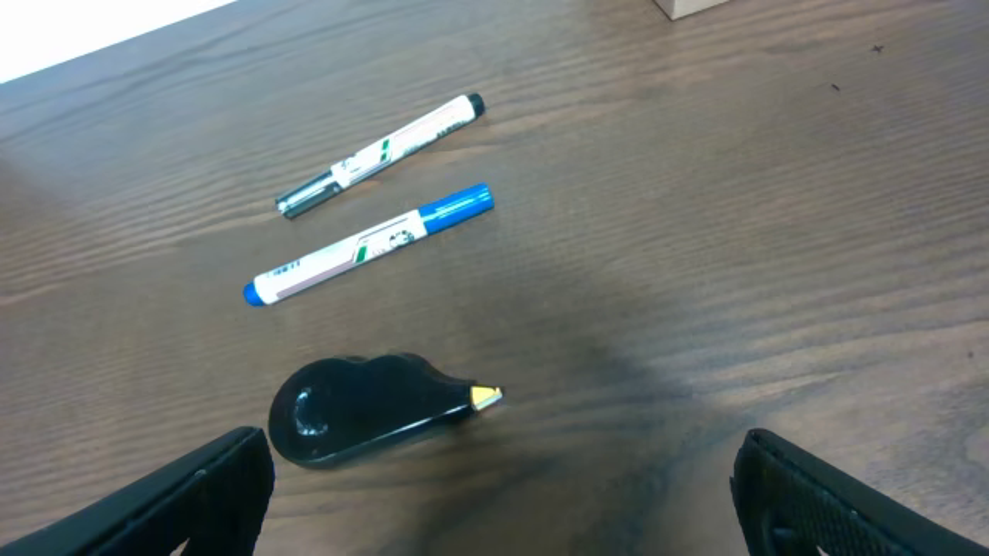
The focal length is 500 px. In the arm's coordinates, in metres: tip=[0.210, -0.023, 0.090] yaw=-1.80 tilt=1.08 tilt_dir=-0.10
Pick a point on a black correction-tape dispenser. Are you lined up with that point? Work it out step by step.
Black correction-tape dispenser: pixel (356, 403)
Spot straight below the gripper: (559, 535)
Offset right in the picture: about -0.078 m
Offset up in the picture: about 0.049 m
Picture right, in the arm's axes = (cos(yaw), sin(yaw)) = (cos(-1.80), sin(-1.80)) = (-0.227, -0.974)
Picture up, in the arm's axes = (-sin(yaw), cos(yaw)) = (0.974, -0.227)
Move = offset right * picture right + offset up * picture up = -0.078 * (-0.227, -0.974) + 0.049 * (0.974, -0.227) = (0.065, 0.065) m
Goal = tip + move = (0.210, -0.023) + (0.065, 0.065) = (0.275, 0.042) m
Length of the move = sqrt(0.065^2 + 0.065^2) = 0.092 m
Lined up (within 0.02 m)? 0.092 >= 0.02, so no
